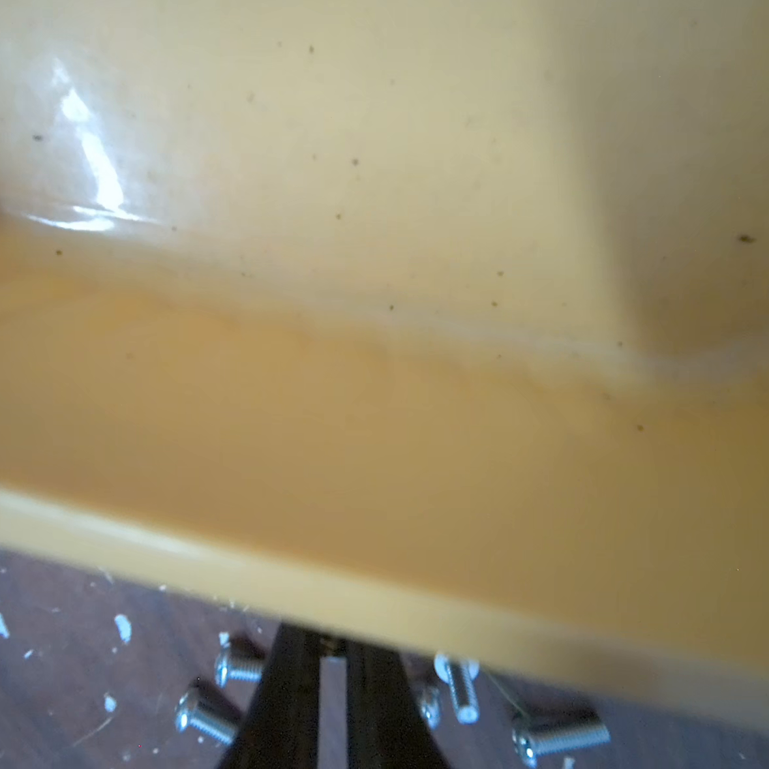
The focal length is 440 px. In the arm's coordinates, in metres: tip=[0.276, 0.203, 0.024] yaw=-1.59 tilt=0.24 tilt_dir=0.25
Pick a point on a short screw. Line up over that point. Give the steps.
Short screw: pixel (539, 740)
Going straight down, the gripper lands at: (330, 566)
Offset right in the image ≈ 0.056 m
Offset up in the image ≈ -0.043 m
Image right, in the arm's axes = (cos(yaw), sin(yaw)) = (cos(-1.59), sin(-1.59)) = (-0.019, -1.000)
Image up, in the arm's axes = (-sin(yaw), cos(yaw)) = (1.000, -0.019)
Move = offset right * image right + offset up * image up = 0.056 * (-0.019, -1.000) + (-0.043) * (1.000, -0.019) = (-0.044, -0.055) m
Target = tip + move = (0.276, 0.203) + (-0.044, -0.055) = (0.232, 0.148) m
Length of the move = sqrt((-0.044)^2 + (-0.055)^2) = 0.070 m
Lined up before the move (within 0.02 m)? 0.070 >= 0.02, so no
